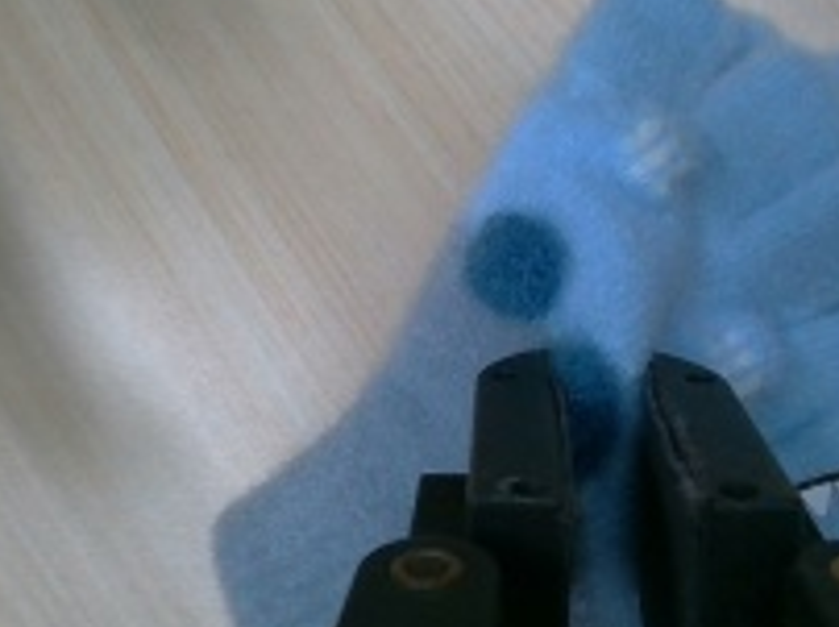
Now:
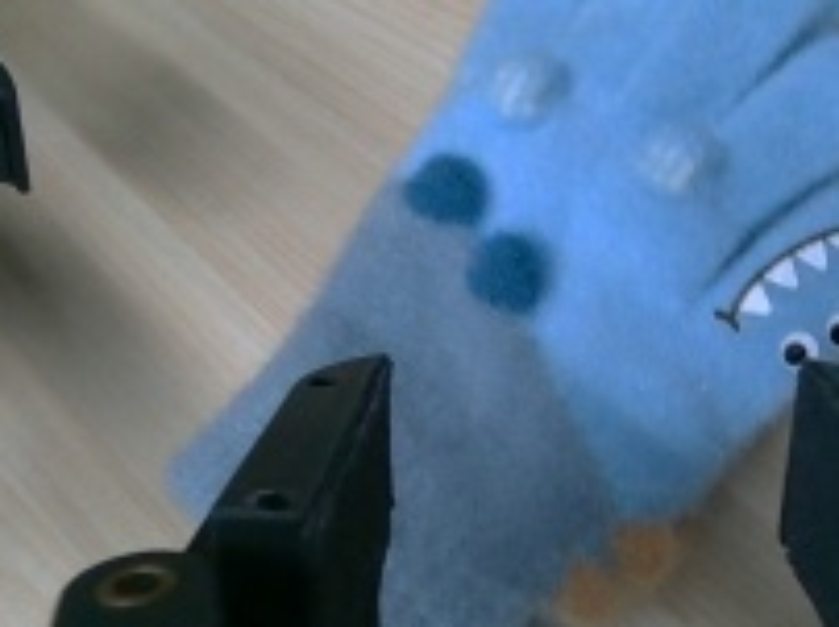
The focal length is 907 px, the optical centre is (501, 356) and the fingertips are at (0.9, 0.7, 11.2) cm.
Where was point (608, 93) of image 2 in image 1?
[725, 228]
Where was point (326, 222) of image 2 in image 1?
[363, 222]
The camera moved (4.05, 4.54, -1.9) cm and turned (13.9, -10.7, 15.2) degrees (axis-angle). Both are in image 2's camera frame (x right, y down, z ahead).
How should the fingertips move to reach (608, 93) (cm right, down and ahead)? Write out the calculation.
Same point in image 1: (725, 228)
Lens distortion: small
Corrected for the turn = (725, 228) rotated by (-13.9, 10.7, -15.2) degrees = (895, 366)
Disparity in x = 895 − 608 = 287 px
Pixels from centre = 895 − 501 = 394 px
Depth = (focal length × move right − pixels from centre × move ahead) / disparity = (907 × 4.05 − 394 × (-1.9)) / 287 = (3673.35 − (-748.6)) / 287 = 4421.95 / 287 = 15.4 cm
Right of the camera = (x − centre x) × depth / focal length = (608 − 501) × 15.4 / 907 = 1.8 cm
Down from the camera = (y − centre y) × depth / focal length = (93 − 356) × 15.4 / 907 = -4.5 cm
Offset = (right, down, depth) − fingertips = (1.8, -4.5, 15.4) − (0.9, 0.7, 11.2) = (0.9, -5.2, 4.2) cm
Would the fingertips close on that exact spot? no
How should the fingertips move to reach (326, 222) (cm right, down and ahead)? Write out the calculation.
Same point in image 1: (363, 222)
Lens distortion: small
Corrected for the turn = (363, 222) rotated by (-13.9, 10.7, -15.2) degrees = (532, 460)
Disparity in y = 460 − 222 = 238 px
Pixels from centre = 460 − 356 = 104 px
Depth = (focal length × move down − pixels from centre × move ahead) / disparity = (907 × 4.54 − 104 × (-1.9)) / 238 = (4117.78 − (-197.6)) / 238 = 4315.38 / 238 = 18.1 cm
Right of the camera = (x − centre x) × depth / focal length = (326 − 501) × 18.1 / 907 = -3.5 cm
Down from the camera = (y − centre y) × depth / focal length = (222 − 356) × 18.1 / 907 = -2.7 cm
Offset = (right, down, depth) − fingertips = (-3.5, -2.7, 18.1) − (0.9, 0.7, 11.2) = (-4.4, -3.4, 6.9) cm
Would the fingertips close on that exact spot? no
